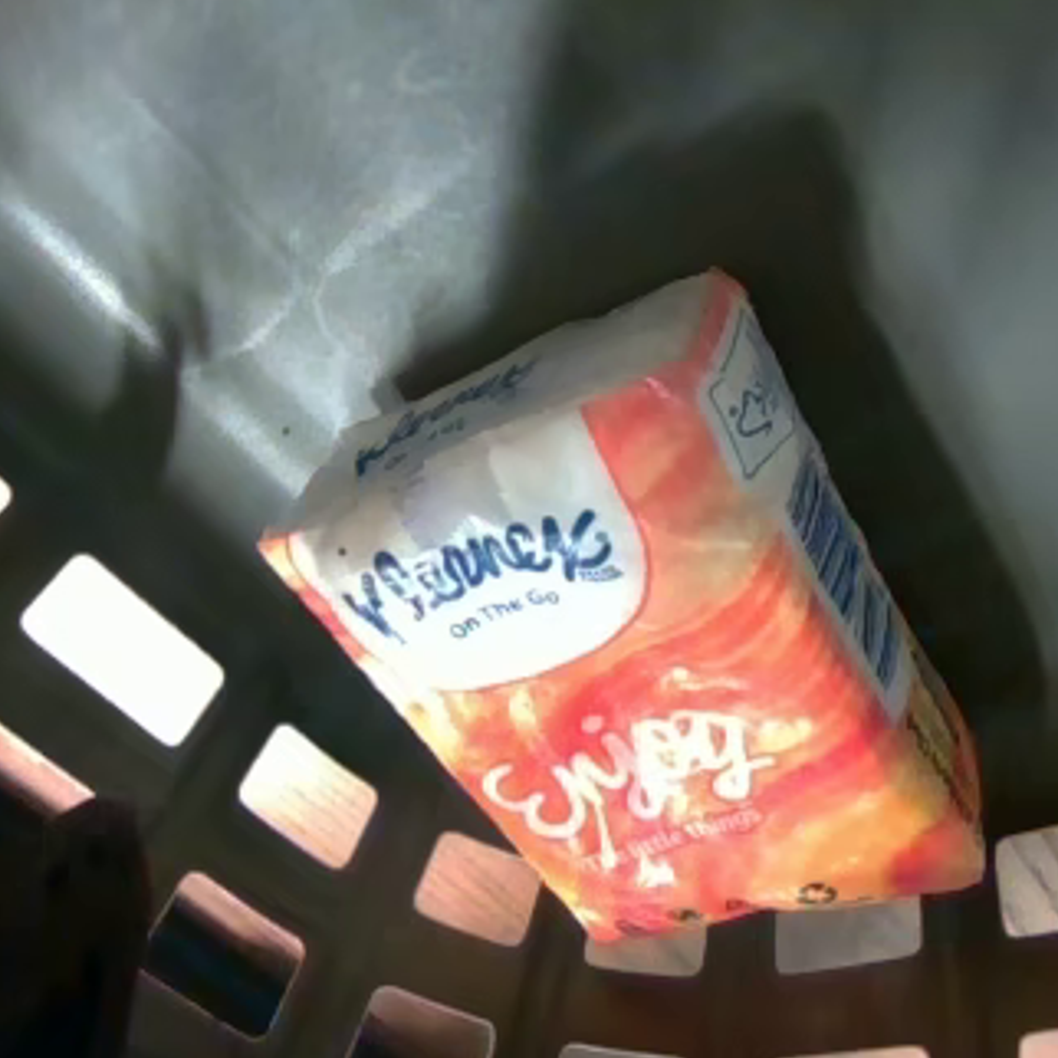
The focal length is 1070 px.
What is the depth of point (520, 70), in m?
0.104
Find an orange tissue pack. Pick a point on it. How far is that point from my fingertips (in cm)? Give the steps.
Where the fingertips would meet: at (589, 857), depth ~ 9.5 cm
Orange tissue pack: at (570, 550), depth ~ 10.1 cm
Forward = object depth - fingertip depth = 10.1 - 9.5 = 0.6 cm
Right of the fingertips ~ -0.2 cm
Down from the fingertips ~ -2.7 cm
Total distance = sqrt(forward**2 + right**2 + down**2) = sqrt(0.6**2 + (-0.2)**2 + (-2.7)**2) = 2.8 cm
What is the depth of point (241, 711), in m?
0.144
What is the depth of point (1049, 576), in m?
0.122
